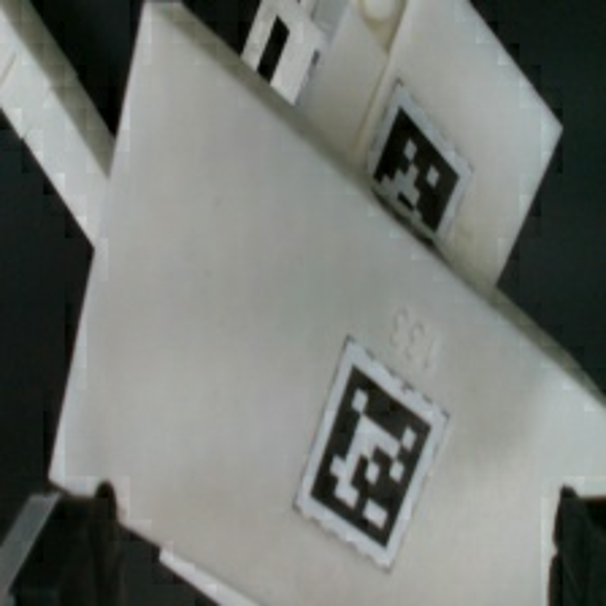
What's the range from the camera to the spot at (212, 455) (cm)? 8.9
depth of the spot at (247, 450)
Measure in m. 0.090
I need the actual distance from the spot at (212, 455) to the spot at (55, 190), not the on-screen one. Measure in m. 0.193
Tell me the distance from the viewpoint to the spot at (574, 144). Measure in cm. 25.6
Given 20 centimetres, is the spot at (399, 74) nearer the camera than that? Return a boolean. true
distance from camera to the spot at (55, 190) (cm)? 23.3
